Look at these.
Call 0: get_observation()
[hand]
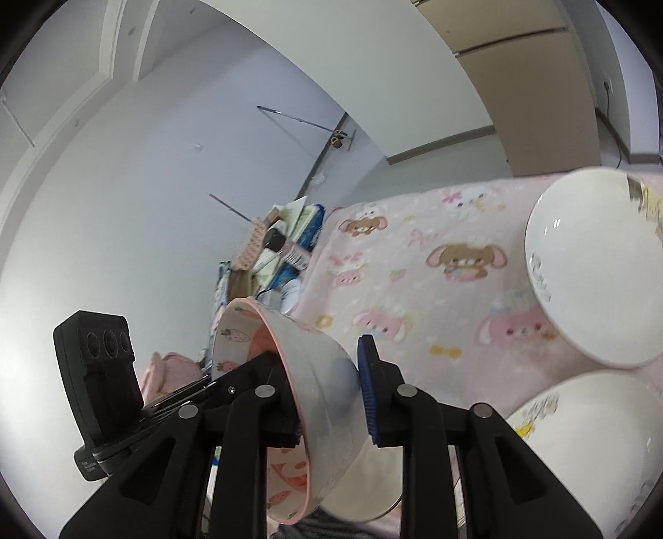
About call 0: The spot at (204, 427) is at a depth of 6 centimetres.
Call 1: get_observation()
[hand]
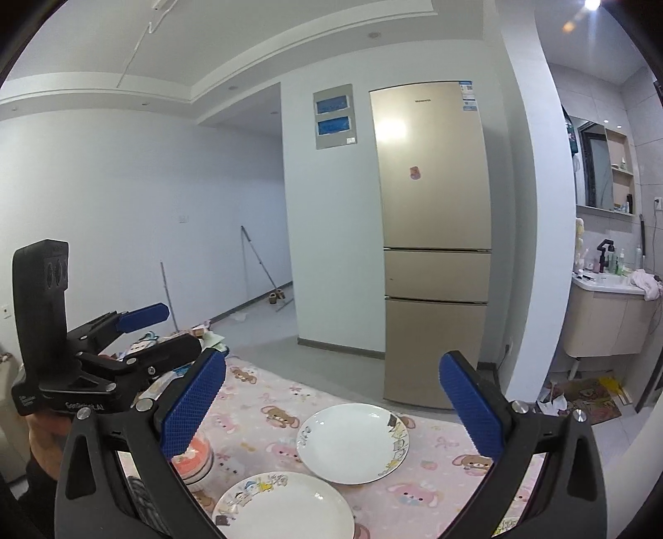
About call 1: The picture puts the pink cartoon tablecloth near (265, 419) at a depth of 48 centimetres.
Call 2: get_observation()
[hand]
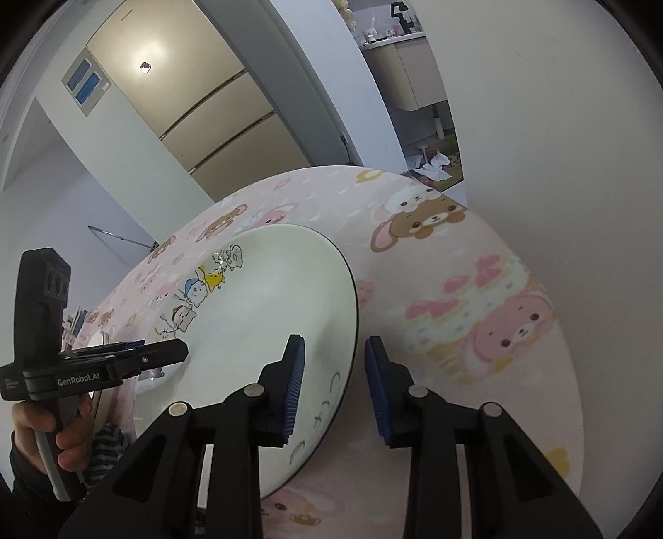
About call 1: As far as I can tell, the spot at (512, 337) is 123 centimetres from the camera.
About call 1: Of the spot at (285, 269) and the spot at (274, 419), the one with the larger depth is the spot at (285, 269).
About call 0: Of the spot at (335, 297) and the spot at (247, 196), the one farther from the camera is the spot at (247, 196).
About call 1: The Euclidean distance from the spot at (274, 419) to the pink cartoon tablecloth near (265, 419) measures 2 centimetres.
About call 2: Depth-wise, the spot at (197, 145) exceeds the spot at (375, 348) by 86 centimetres.
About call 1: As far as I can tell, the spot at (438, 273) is 112 centimetres from the camera.
